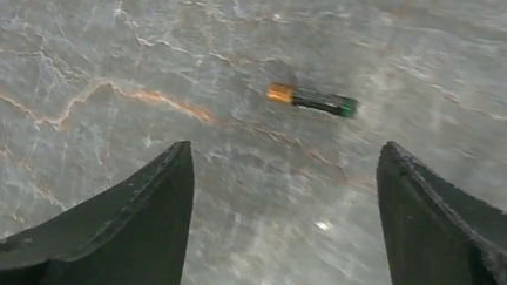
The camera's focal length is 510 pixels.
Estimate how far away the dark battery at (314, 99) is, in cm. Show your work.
Actual size ≈ 4.3 cm
Opposite edges: (267, 89), (354, 109)
Apparent size = √((354 − 267)² + (109 − 89)²) = 89 px
Depth = focal length × actual size / apparent size = 510 × 4.3 / 89 = 24.6 cm
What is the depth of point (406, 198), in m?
0.110
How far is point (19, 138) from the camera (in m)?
0.315
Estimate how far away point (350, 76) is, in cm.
24.6
